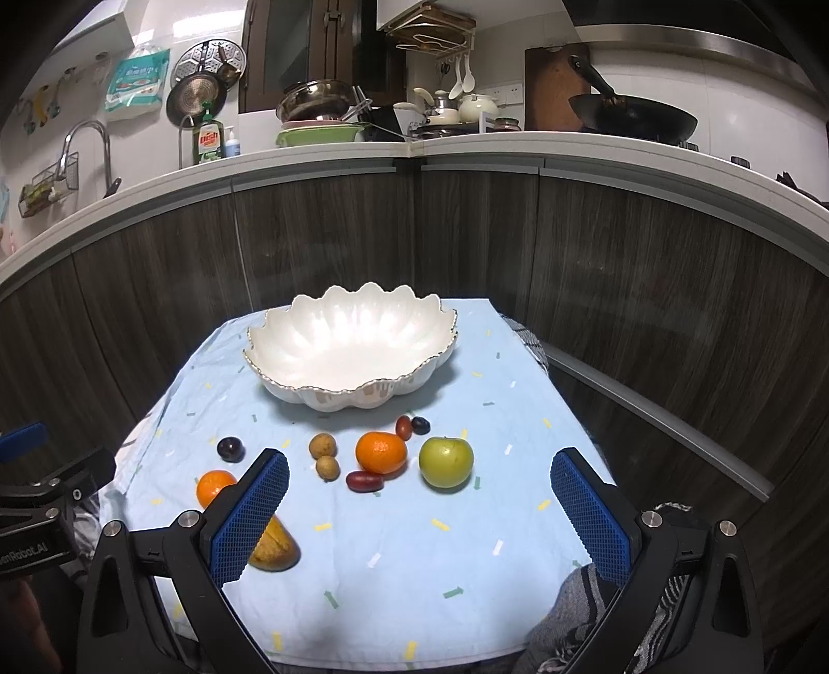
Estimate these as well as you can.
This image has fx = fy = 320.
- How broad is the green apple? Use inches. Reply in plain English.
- Around 1.8 inches across.
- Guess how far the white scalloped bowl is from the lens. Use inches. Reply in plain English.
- It's 18.7 inches away.
